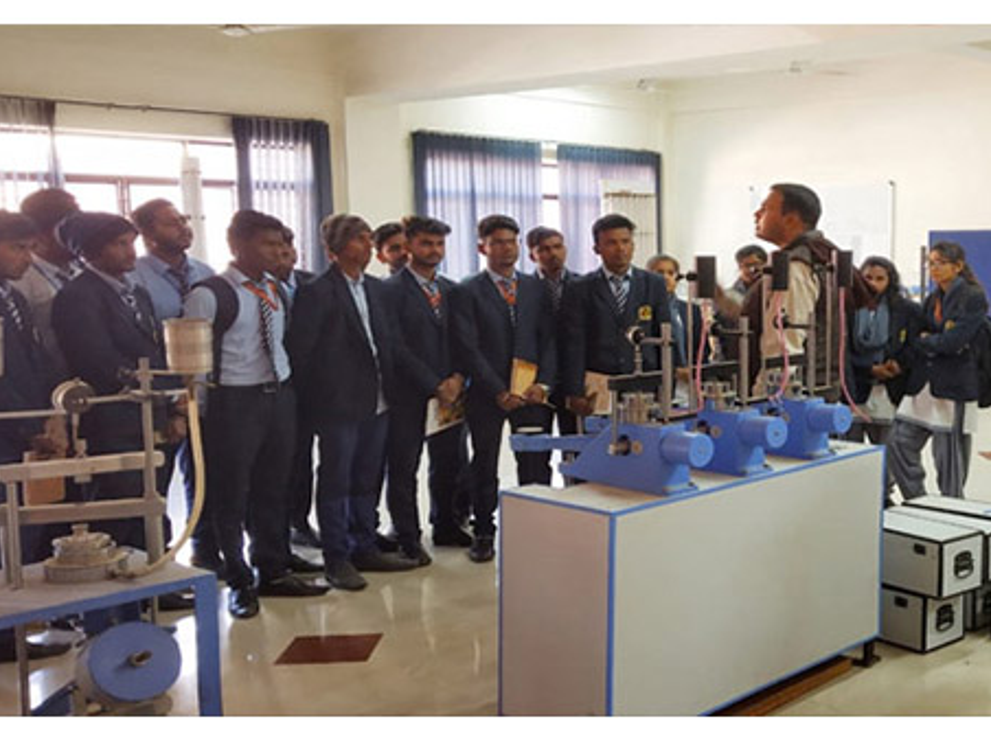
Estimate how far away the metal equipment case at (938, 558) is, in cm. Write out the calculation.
Opposite edges: (881, 552), (983, 552)
Physical size ≈ 32.9 cm
Size in the image = 983 - 881 = 102 px
Focal length ≈ 1080 px
Depth = focal length · physical size / size in the image = 1080 · 32.9 / 102 = 348.4 cm
